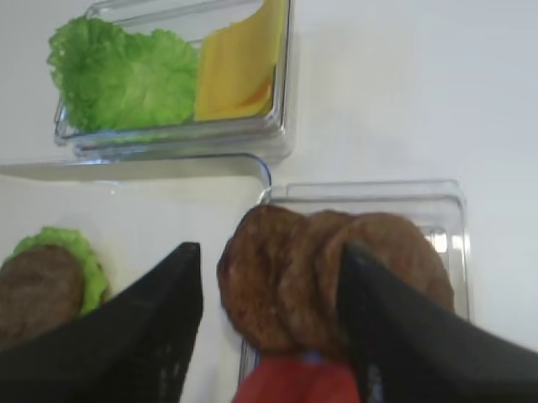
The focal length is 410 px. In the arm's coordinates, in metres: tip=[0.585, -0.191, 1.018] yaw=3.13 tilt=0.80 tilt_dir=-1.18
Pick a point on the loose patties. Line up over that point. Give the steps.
Loose patties: pixel (329, 277)
Where the gripper would land: (367, 309)
Offset right in the image ≈ -0.013 m
Offset up in the image ≈ 0.016 m
Image right, in the arm's axes = (cos(yaw), sin(yaw)) = (cos(3.13), sin(3.13)) = (-1.000, 0.012)
Image up, in the arm's axes = (-sin(yaw), cos(yaw)) = (-0.012, -1.000)
Move = offset right * image right + offset up * image up = -0.013 * (-1.000, 0.012) + 0.016 * (-0.012, -1.000) = (0.013, -0.016) m
Target = tip + move = (0.585, -0.191) + (0.013, -0.016) = (0.598, -0.207) m
Distance to move = sqrt(0.013^2 + (-0.016)^2) = 0.021 m
Lined up already (within 0.02 m)? 0.021 >= 0.02, so no
